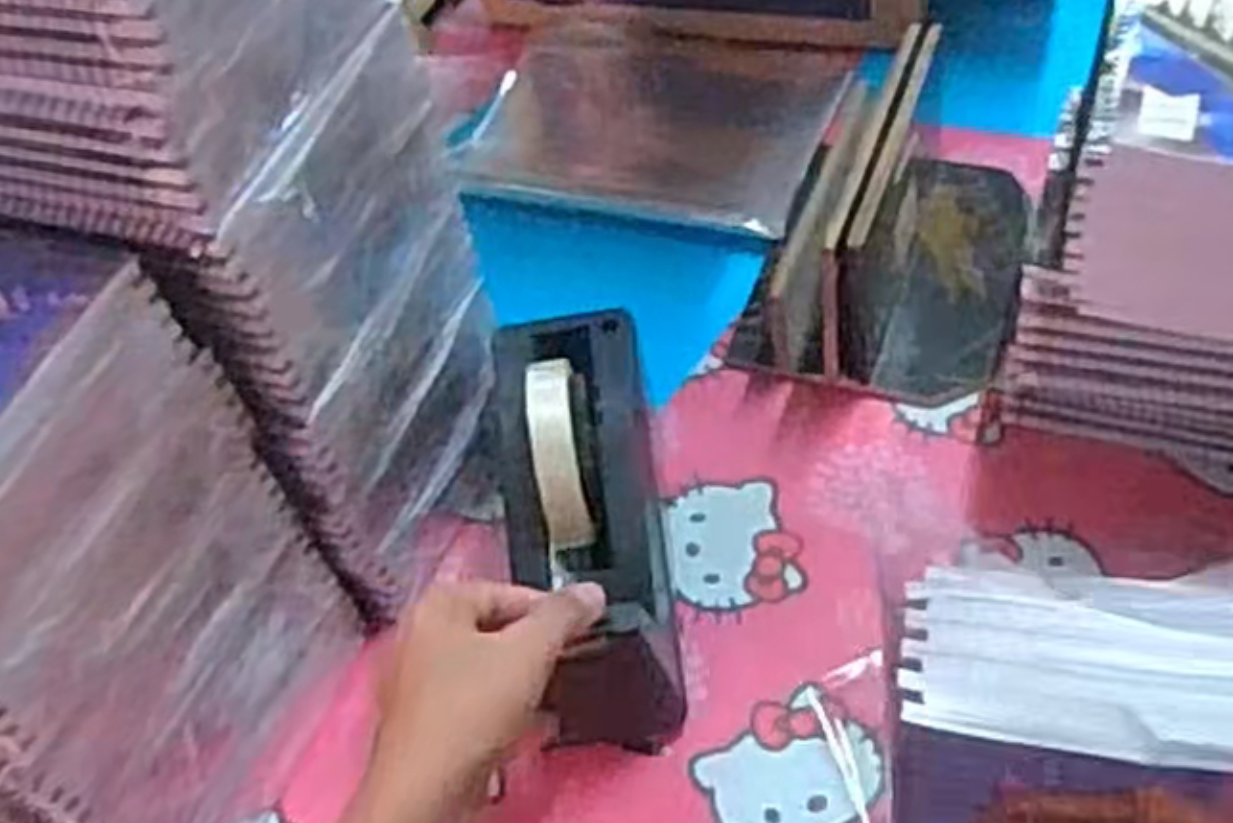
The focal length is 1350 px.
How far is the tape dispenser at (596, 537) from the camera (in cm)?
67.7
